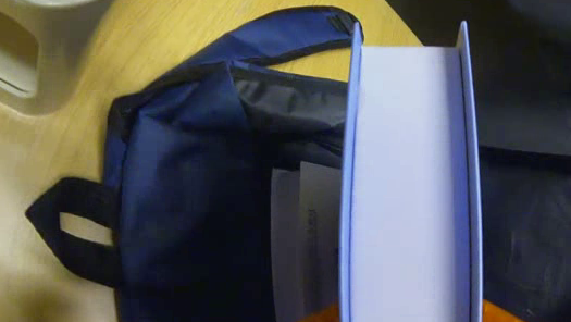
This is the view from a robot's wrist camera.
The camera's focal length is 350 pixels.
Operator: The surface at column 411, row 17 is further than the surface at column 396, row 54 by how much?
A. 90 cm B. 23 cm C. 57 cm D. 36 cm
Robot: D
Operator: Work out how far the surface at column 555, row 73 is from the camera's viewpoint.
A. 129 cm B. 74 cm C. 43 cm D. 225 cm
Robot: C
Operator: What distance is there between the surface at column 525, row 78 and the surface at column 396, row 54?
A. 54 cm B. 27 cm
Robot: A
